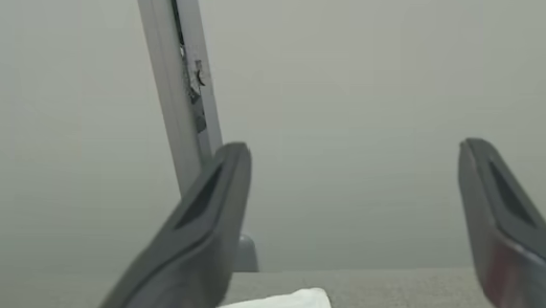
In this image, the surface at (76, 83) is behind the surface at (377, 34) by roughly 4.8 inches.
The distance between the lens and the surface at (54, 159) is 30.5 inches.
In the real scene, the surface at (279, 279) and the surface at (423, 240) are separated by 11.4 inches, point to point.
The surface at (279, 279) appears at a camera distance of 18.7 inches.
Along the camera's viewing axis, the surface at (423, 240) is 27.0 inches out.
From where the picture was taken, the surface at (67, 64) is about 28.0 inches away.
